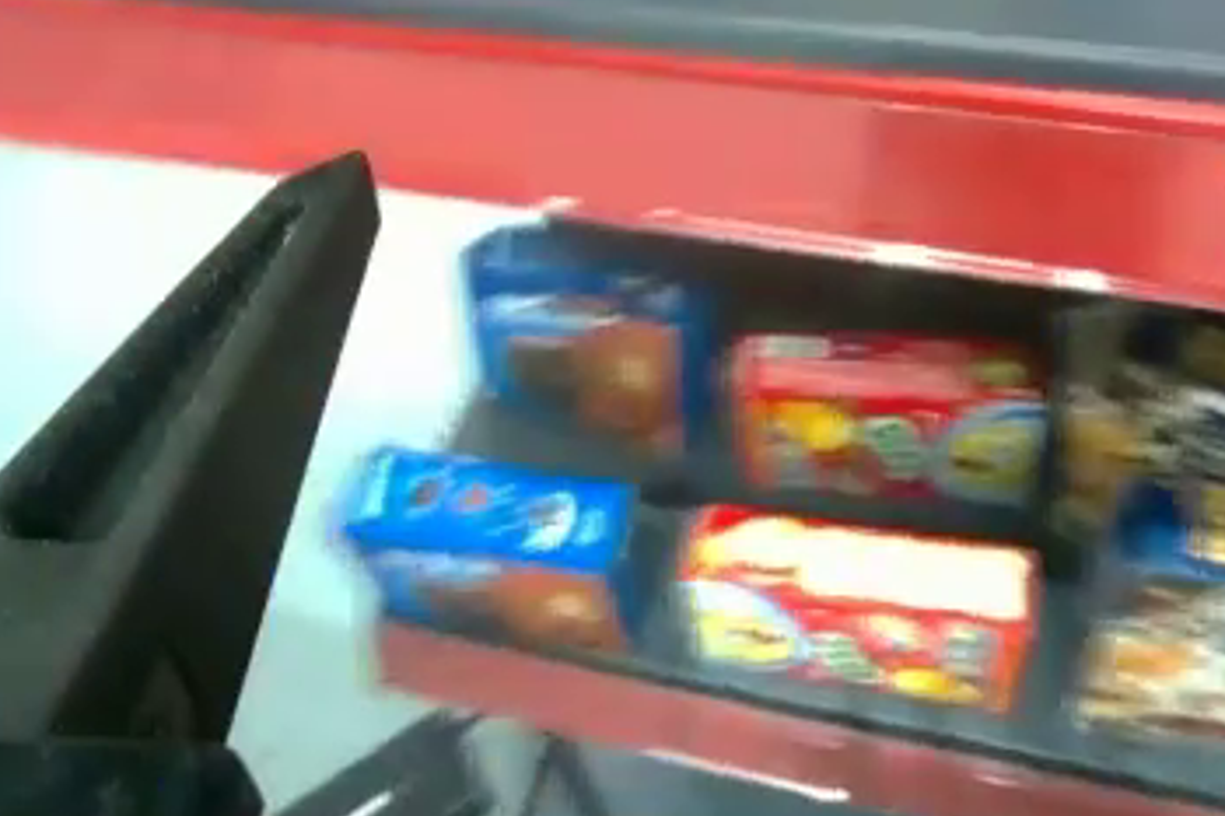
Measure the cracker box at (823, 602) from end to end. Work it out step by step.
Real size ~ 16.3 cm
Edge pixels: (681, 581), (1031, 633)
Apparent size = sqrt((1031 - 681)**2 + (633 - 581)**2) = 354 px
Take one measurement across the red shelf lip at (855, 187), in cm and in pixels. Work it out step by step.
Real size ~ 4.2 cm
Edge pixels: (846, 254), (872, 74)
Apparent size = sqrt((872 - 846)**2 + (254 - 74)**2) = 182 px
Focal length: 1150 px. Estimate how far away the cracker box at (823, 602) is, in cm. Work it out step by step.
Distance = focal length * real size / apparent size = 1150 * 16.3 / 354 = 53.0 cm
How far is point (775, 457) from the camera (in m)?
0.650
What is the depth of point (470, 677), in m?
0.636
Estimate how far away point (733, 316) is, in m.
0.639
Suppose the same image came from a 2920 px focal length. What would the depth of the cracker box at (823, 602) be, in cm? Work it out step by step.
Distance = focal length * real size / apparent size = 2920 * 16.3 / 354 = 134.5 cm
